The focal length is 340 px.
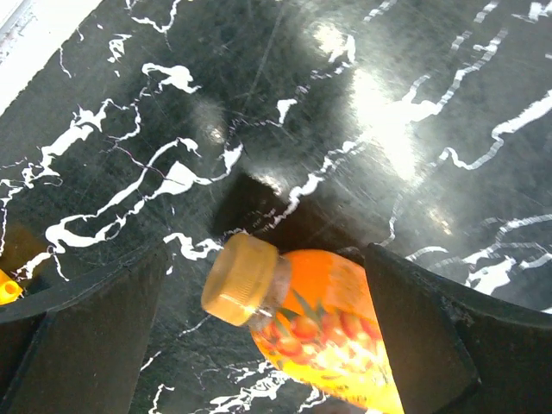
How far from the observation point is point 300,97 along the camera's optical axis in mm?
148

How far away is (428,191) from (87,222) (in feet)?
0.590

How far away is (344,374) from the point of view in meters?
0.141

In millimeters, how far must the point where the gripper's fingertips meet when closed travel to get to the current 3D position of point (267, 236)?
36

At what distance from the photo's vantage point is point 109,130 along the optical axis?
155mm

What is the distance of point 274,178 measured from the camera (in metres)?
0.168

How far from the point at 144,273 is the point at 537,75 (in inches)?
7.15

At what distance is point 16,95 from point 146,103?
0.058 metres

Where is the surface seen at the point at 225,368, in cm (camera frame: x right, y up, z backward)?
(-3.2, -11.6, -24.5)

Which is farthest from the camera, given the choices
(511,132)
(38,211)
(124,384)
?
(38,211)

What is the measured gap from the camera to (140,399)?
0.870ft

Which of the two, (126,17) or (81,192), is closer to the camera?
(126,17)

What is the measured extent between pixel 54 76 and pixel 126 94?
0.031 meters

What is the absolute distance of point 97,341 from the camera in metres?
0.090

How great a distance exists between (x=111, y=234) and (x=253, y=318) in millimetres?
96

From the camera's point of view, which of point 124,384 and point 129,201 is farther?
point 129,201

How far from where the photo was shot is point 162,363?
0.792 ft

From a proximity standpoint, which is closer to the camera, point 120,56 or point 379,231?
point 120,56

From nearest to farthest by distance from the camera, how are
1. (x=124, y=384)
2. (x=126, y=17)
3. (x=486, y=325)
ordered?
(x=486, y=325), (x=124, y=384), (x=126, y=17)

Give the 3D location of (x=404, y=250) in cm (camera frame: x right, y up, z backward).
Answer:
(7.7, -2.3, -19.1)

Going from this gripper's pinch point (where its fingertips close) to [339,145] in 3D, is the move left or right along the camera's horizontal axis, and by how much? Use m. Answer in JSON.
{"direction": "right", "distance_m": 0.035}

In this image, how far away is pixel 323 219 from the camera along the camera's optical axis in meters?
0.180

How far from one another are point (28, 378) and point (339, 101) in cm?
14.0

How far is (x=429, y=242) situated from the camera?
0.617 feet

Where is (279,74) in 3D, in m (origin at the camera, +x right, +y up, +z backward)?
(0.004, 0.057, -0.143)

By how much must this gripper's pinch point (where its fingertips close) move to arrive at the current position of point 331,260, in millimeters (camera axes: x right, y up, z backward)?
(31, -5, -9)

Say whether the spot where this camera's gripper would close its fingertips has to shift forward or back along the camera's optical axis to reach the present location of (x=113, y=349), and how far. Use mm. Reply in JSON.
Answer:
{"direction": "back", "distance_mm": 50}
